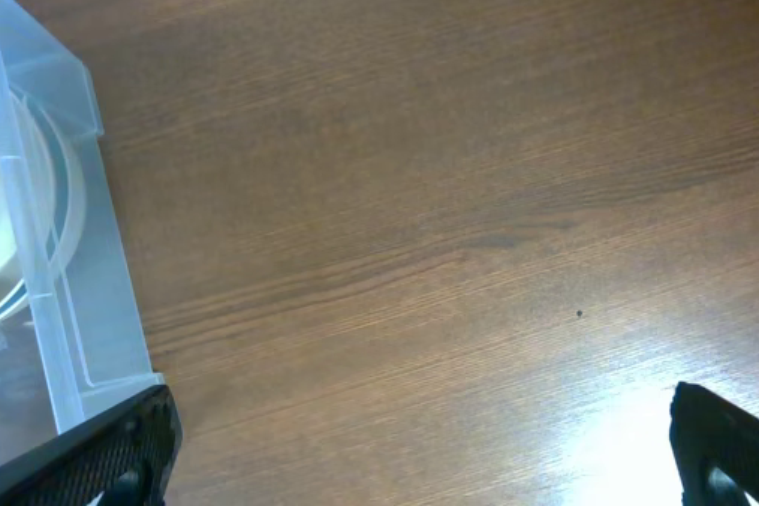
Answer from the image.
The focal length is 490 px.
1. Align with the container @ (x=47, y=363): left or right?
Left.
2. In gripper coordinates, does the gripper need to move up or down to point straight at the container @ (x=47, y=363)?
Down.
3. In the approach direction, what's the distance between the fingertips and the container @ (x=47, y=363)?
Approximately 136 millimeters.
